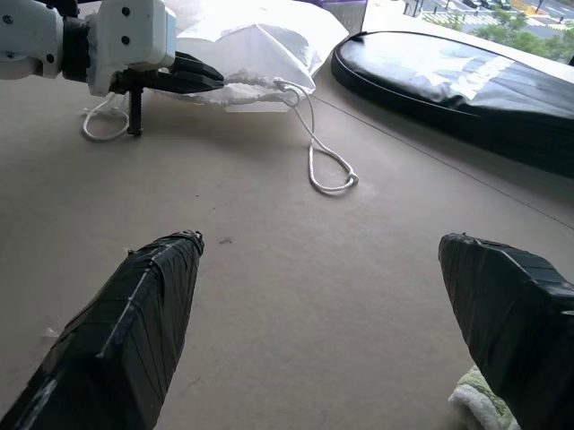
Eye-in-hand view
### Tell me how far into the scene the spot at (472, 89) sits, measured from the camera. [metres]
0.347 metres.

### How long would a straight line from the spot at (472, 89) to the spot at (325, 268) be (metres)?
0.254 metres.

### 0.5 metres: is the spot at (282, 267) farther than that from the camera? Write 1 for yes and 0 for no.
0

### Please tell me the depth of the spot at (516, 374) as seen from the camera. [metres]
0.068 metres.

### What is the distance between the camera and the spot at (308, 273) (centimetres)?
22.6 centimetres.

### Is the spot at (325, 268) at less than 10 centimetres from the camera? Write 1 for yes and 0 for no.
0

